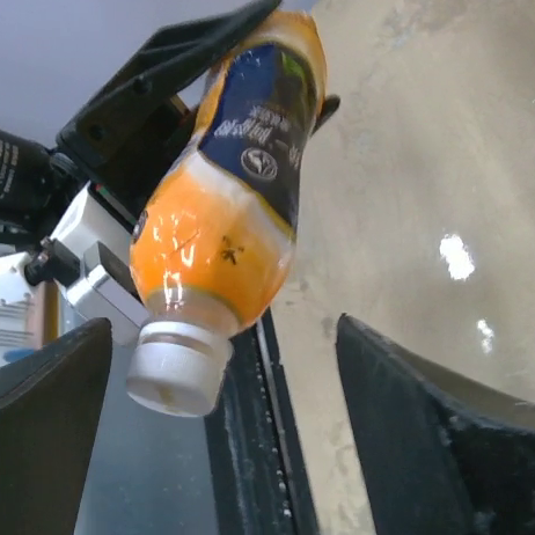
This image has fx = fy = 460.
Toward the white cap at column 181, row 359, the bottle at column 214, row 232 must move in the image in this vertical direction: down.
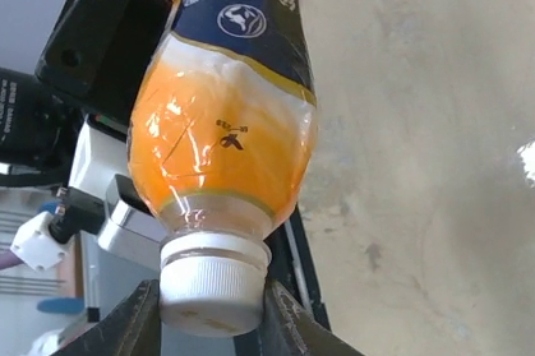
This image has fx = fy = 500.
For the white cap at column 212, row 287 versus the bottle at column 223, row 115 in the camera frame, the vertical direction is down.
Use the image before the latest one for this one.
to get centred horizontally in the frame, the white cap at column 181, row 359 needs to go right.
